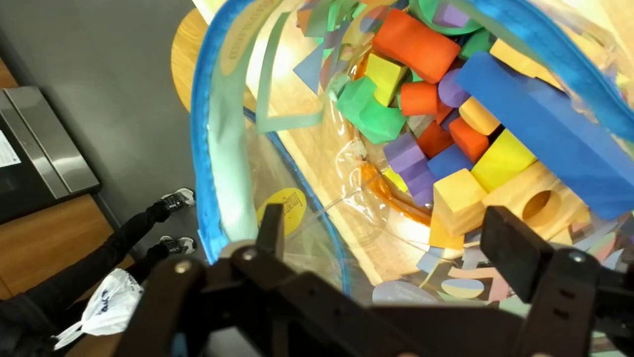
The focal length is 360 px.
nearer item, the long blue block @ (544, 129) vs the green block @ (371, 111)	The long blue block
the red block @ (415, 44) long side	76 millimeters
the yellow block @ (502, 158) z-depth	337 millimeters
